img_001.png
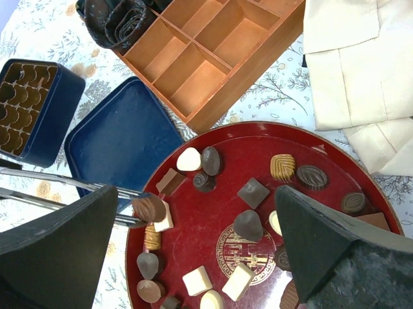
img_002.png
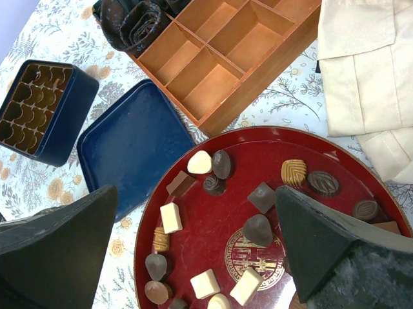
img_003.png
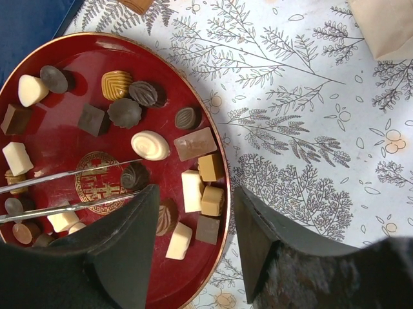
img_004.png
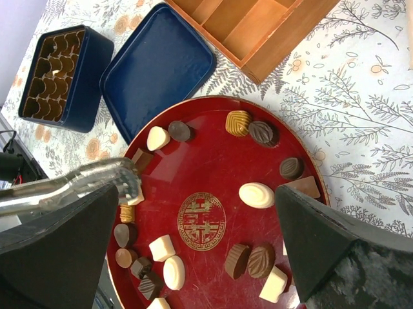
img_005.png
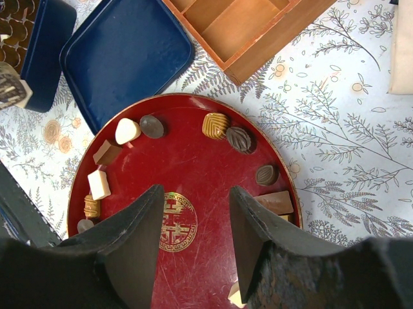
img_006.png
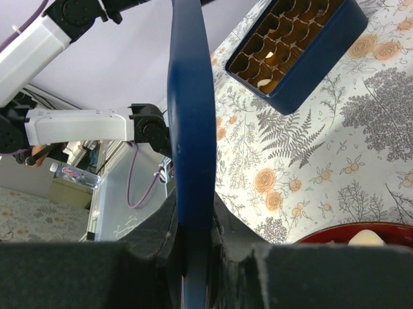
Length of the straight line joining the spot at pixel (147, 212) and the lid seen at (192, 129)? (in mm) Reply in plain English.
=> Best guess: 636 mm.
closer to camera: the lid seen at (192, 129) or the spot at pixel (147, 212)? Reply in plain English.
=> The lid seen at (192, 129), by the look of it.
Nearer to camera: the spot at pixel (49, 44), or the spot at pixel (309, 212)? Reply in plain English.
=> Should be the spot at pixel (309, 212).
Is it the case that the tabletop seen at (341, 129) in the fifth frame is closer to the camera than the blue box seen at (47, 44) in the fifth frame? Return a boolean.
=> True
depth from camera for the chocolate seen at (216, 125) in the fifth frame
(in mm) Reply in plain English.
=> Approximately 302 mm.
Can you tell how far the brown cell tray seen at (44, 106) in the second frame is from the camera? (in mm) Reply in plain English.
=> It's roughly 511 mm from the lens.
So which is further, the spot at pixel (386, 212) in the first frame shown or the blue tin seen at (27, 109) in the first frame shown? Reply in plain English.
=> It's the blue tin seen at (27, 109) in the first frame shown.
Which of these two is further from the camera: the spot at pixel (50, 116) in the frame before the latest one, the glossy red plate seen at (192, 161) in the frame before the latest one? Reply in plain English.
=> The spot at pixel (50, 116) in the frame before the latest one is the farther one.
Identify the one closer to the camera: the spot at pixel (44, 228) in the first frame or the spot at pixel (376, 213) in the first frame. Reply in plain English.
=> That would be the spot at pixel (44, 228) in the first frame.
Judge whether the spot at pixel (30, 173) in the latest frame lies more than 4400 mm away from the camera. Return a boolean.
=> False
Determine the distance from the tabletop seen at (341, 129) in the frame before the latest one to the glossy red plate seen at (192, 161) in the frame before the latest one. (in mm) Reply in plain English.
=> About 160 mm, straight-line.
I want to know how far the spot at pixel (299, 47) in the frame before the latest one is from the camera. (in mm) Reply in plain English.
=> The camera is 296 mm from the spot at pixel (299, 47) in the frame before the latest one.
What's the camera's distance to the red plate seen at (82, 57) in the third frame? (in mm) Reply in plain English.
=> It's roughly 288 mm from the lens.
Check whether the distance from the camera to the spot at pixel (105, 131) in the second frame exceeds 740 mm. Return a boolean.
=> False
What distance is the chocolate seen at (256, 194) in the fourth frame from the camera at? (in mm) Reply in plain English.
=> Its depth is about 294 mm.
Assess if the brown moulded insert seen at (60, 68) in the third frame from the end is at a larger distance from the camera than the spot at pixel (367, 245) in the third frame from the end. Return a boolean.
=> True
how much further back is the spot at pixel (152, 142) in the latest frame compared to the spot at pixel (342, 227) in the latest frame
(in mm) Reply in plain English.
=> 282 mm, approximately.
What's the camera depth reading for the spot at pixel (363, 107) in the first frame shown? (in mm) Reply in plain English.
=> About 290 mm.
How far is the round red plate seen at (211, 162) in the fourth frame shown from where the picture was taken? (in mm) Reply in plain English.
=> Roughly 346 mm from the viewpoint.
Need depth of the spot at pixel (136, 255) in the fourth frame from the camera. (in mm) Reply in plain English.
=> Roughly 372 mm.
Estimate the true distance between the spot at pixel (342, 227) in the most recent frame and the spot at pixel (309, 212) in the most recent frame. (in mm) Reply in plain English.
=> They're about 68 mm apart.
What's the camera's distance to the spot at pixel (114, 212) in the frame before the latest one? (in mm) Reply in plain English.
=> 369 mm.
